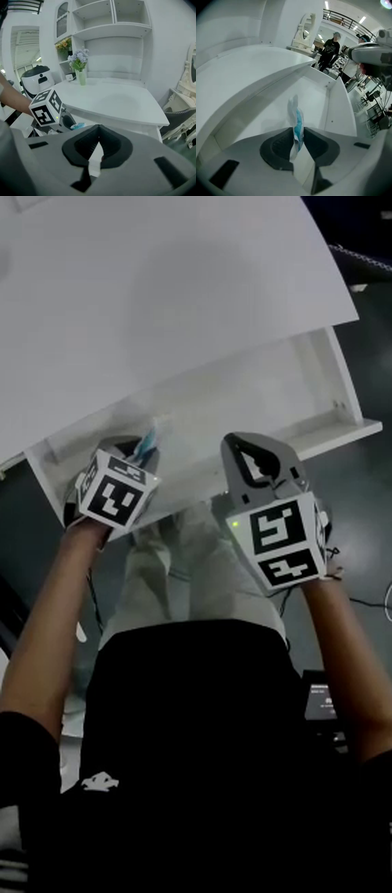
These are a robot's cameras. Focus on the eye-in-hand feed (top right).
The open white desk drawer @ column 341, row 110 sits 145 millimeters from the camera.
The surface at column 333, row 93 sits 271 millimeters from the camera.
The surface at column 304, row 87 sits 309 millimeters from the camera.
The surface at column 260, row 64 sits 110 millimeters from the camera.
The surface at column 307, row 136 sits 79 millimeters from the camera.
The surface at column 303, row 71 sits 381 millimeters from the camera.
